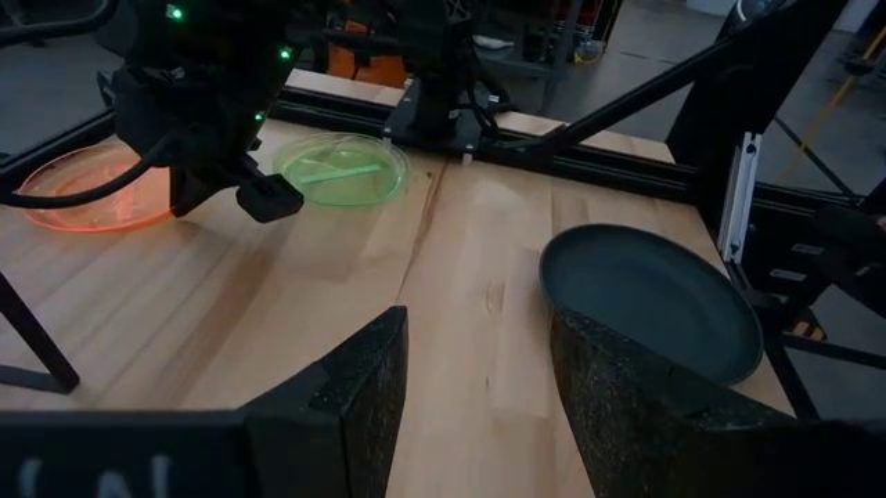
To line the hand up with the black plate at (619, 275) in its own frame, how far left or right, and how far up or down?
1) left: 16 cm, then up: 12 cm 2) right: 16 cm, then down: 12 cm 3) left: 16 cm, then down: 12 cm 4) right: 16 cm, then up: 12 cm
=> 2
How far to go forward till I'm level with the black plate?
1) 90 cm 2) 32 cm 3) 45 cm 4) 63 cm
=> 2
